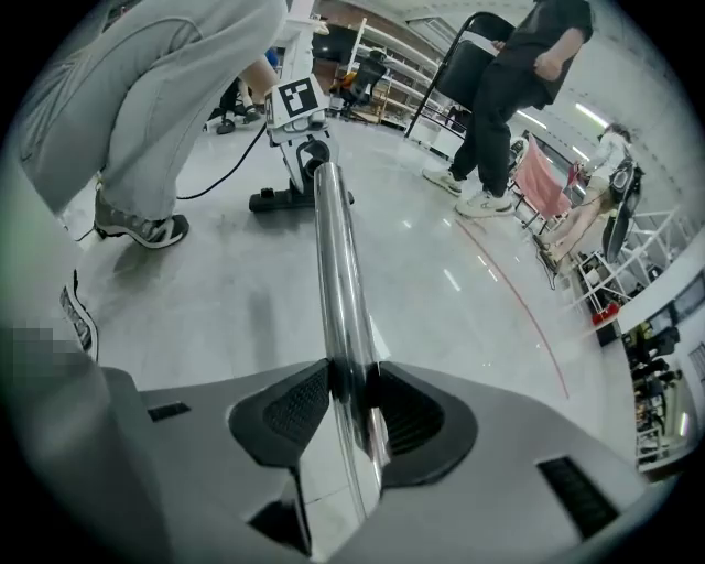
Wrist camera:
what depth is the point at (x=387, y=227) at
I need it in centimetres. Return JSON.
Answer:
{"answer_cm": 46.2}
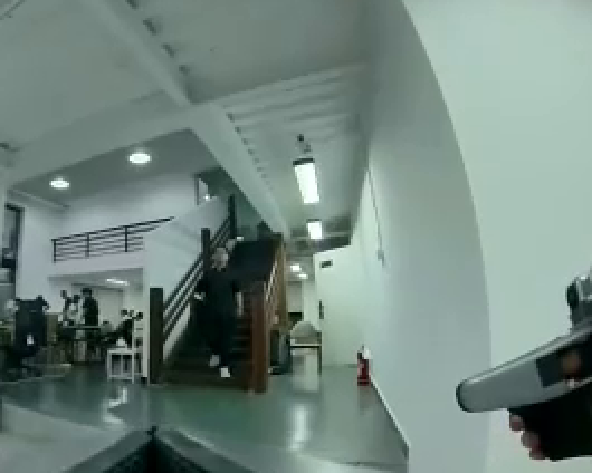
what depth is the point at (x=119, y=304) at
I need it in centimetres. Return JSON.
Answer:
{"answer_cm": 448.6}
